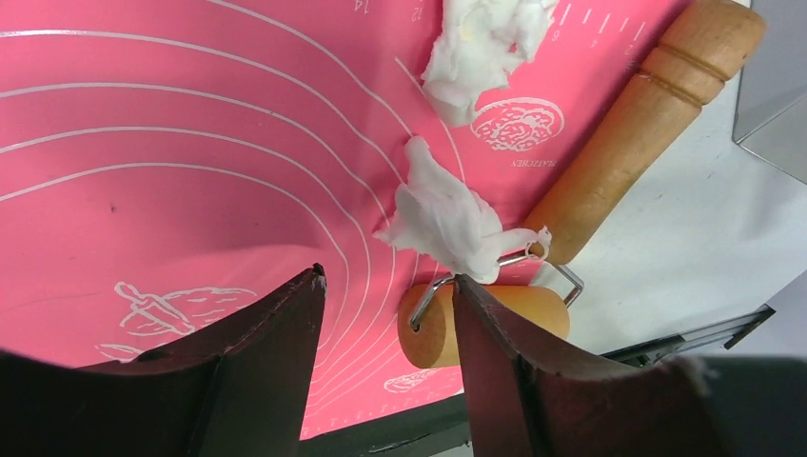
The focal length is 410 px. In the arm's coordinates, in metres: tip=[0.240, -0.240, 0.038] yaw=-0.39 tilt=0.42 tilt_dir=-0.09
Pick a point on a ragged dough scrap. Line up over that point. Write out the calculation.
Ragged dough scrap: pixel (446, 223)
Going straight down, the gripper lands at: (362, 231)
Gap right in the image ≈ 0.023 m
Gap up in the image ≈ 0.018 m
Image right, in the arm's axes = (cos(yaw), sin(yaw)) = (cos(-0.39), sin(-0.39)) = (0.925, -0.380)
Image up, in the arm's axes = (-sin(yaw), cos(yaw)) = (0.380, 0.925)
Move = gap right × image right + gap up × image up = 0.023 × (0.925, -0.380) + 0.018 × (0.380, 0.925) = (0.028, 0.008) m
Goal = tip + move = (0.240, -0.240) + (0.028, 0.008) = (0.268, -0.232) m
Distance to move = √(0.028² + 0.008²) = 0.029 m
Lined up before the move (within 0.02 m)? 0.029 ≥ 0.02, so no
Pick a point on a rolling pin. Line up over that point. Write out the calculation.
Rolling pin: pixel (701, 52)
Going straight down, the gripper lands at: (362, 231)
Gap right in the image ≈ 0.119 m
Gap up in the image ≈ 0.063 m
Image right, in the arm's axes = (cos(yaw), sin(yaw)) = (cos(-0.39), sin(-0.39)) = (0.925, -0.380)
Image up, in the arm's axes = (-sin(yaw), cos(yaw)) = (0.380, 0.925)
Move = gap right × image right + gap up × image up = 0.119 × (0.925, -0.380) + 0.063 × (0.380, 0.925) = (0.134, 0.013) m
Goal = tip + move = (0.240, -0.240) + (0.134, 0.013) = (0.374, -0.227) m
Distance to move = √(0.134² + 0.013²) = 0.135 m
Lined up before the move (within 0.02 m)? 0.135 ≥ 0.02, so no
